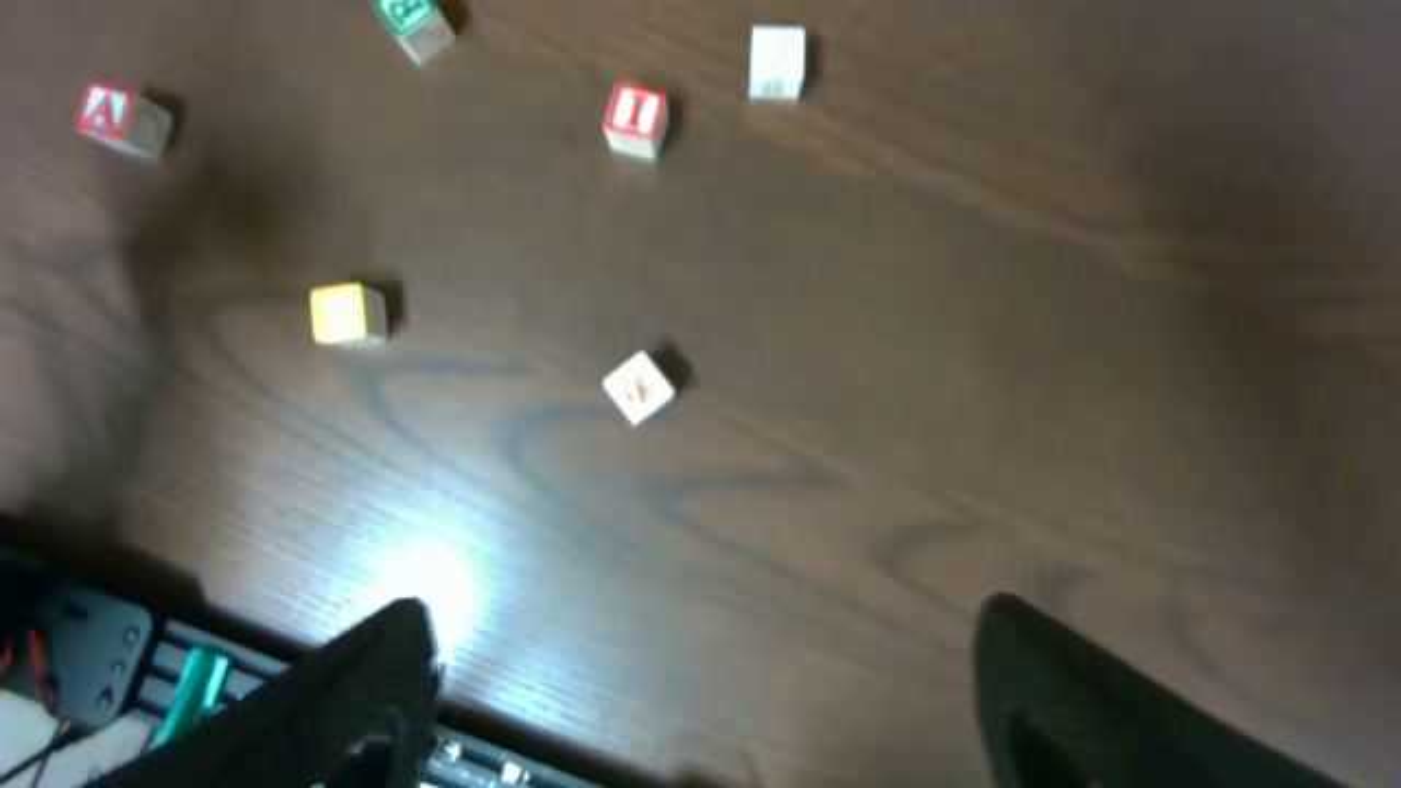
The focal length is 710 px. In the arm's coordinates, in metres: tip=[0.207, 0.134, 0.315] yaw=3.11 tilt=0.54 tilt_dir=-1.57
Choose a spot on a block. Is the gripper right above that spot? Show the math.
Block: at (635, 121)
Where the gripper would land: (708, 512)
Gap right in the picture ≈ -0.043 m
Gap up in the picture ≈ 0.223 m
Picture right, in the arm's axes = (cos(yaw), sin(yaw)) = (cos(3.11), sin(3.11)) = (-1.000, 0.032)
Picture up, in the arm's axes = (-sin(yaw), cos(yaw)) = (-0.032, -1.000)
Move = gap right · picture right + gap up · picture up = -0.043 · (-1.000, 0.032) + 0.223 · (-0.032, -1.000) = (0.036, -0.224) m
Goal = tip + move = (0.207, 0.134) + (0.036, -0.224) = (0.243, -0.090) m
Length of the move = √(0.036² + (-0.224)²) = 0.227 m
Lined up (within 0.02 m)? 0.227 ≥ 0.02, so no
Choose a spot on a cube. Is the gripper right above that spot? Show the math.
Cube: at (346, 305)
Where the gripper would land: (708, 512)
Gap right in the picture ≈ -0.207 m
Gap up in the picture ≈ 0.118 m
Picture right, in the arm's axes = (cos(yaw), sin(yaw)) = (cos(3.11), sin(3.11)) = (-1.000, 0.032)
Picture up, in the arm's axes = (-sin(yaw), cos(yaw)) = (-0.032, -1.000)
Move = gap right · picture right + gap up · picture up = -0.207 · (-1.000, 0.032) + 0.118 · (-0.032, -1.000) = (0.203, -0.125) m
Goal = tip + move = (0.207, 0.134) + (0.203, -0.125) = (0.410, 0.009) m
Length of the move = √(0.203² + (-0.125)²) = 0.238 m
Lined up (within 0.02 m)? 0.238 ≥ 0.02, so no
